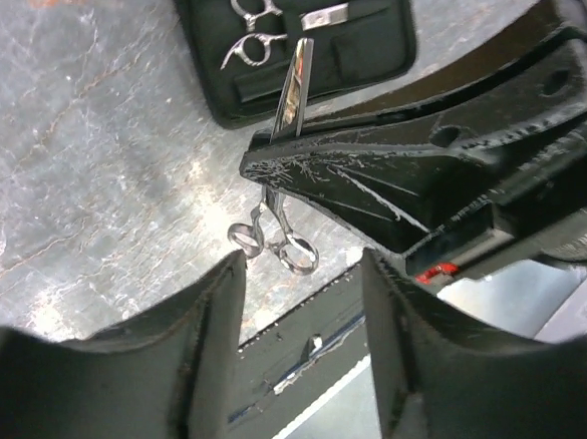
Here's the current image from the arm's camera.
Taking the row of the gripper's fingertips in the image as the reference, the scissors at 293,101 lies above it.
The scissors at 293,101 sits 0.060 metres from the gripper's fingertips.
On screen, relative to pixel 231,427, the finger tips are higher.
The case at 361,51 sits 0.269 metres from the gripper's fingertips.
